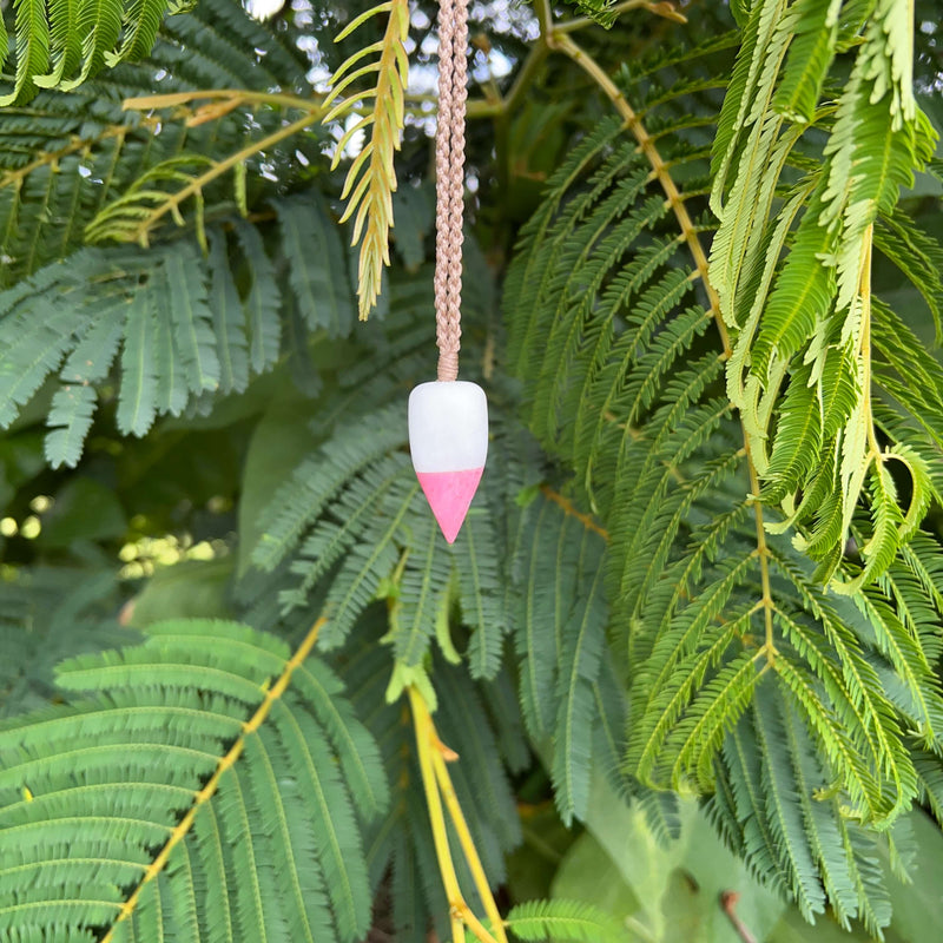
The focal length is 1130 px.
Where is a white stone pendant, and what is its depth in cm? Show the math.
Pixel: (448, 447)
Endpoints: (447, 382), (450, 542)
Apparent size = sqrt((450 - 447)^2 + (542 - 382)^2) = 160 px
Actual size ≈ 4.9 cm
Depth = focal length * actual size / apparent size = 1130 * 4.9 / 160 = 34.6 cm
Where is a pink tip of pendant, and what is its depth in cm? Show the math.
Pixel: (450, 496)
Endpoints: (449, 542), (450, 472)
Apparent size = sqrt((450 - 449)^2 + (542 - 472)^2) = 70 px
Actual size ≈ 2.2 cm
Depth = focal length * actual size / apparent size = 1130 * 2.2 / 70 = 35.5 cm
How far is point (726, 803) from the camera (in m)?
0.418
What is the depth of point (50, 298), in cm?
46.8
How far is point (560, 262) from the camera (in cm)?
44.0
